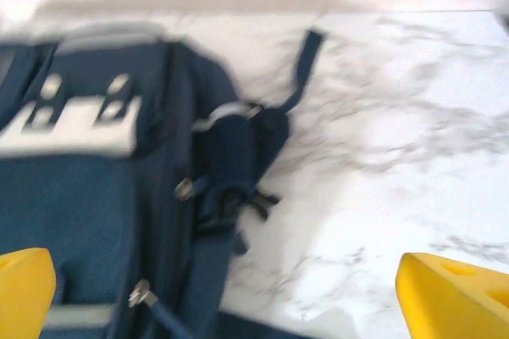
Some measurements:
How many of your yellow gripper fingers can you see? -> Two
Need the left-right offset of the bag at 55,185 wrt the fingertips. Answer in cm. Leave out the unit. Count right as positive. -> -11.7
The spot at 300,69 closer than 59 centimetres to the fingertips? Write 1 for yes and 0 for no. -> 1
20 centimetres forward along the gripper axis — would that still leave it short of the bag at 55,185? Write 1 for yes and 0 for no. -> 0
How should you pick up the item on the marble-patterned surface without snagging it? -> Grip its fabric firmly, avoiding loose straps
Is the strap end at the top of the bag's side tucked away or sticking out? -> Sticking out
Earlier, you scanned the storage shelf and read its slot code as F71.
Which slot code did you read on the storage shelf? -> F71
